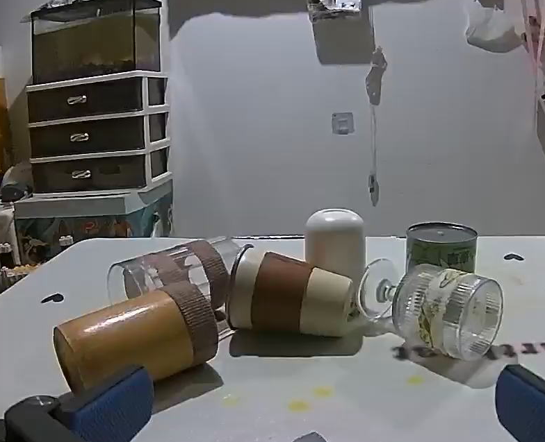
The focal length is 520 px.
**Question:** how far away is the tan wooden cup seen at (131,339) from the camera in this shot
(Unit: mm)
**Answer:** The depth is 373mm.

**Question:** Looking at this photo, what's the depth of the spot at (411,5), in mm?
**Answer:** About 1214mm from the camera.

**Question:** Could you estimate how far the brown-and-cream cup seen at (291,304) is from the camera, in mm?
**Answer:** About 453mm.

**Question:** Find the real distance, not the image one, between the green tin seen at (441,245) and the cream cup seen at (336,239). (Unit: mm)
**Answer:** They're about 101mm apart.

